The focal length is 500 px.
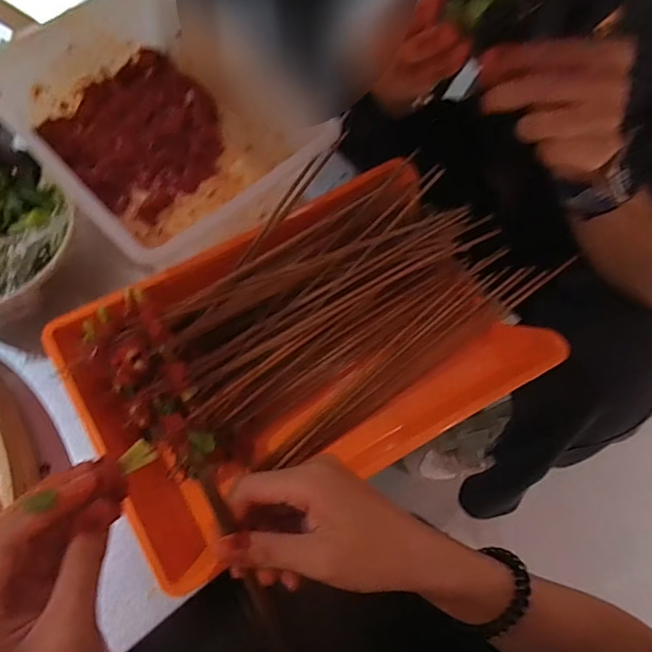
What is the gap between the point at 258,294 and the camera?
437mm

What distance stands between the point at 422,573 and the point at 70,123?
58.8 cm

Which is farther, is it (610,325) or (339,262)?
(610,325)

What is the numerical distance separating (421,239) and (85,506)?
1.206ft

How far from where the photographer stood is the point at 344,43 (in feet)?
2.849

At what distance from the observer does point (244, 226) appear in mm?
515

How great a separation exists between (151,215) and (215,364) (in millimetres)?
220

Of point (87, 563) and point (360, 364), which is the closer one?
point (87, 563)

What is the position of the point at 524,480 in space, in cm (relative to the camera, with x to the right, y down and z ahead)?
(25.1, 20.1, 63.7)

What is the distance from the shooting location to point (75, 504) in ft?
0.738

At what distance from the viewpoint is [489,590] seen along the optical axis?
0.291 metres

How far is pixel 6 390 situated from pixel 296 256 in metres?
0.292

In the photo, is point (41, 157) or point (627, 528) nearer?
point (41, 157)

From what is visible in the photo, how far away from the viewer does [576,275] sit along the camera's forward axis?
1.921 ft

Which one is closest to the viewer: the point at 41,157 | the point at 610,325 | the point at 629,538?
the point at 41,157

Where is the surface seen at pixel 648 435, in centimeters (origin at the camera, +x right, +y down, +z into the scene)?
(83.1, 29.4, 133.8)

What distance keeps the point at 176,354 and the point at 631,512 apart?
1397mm

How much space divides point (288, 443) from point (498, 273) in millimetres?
262

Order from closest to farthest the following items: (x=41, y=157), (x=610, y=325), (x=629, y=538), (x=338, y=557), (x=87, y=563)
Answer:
(x=87, y=563) < (x=338, y=557) < (x=41, y=157) < (x=610, y=325) < (x=629, y=538)

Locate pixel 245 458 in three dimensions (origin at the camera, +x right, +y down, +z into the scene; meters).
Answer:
(-0.073, 0.119, 0.427)

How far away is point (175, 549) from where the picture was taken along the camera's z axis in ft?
1.158

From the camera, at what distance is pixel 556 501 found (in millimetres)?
1411

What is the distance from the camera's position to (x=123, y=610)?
36.5 cm
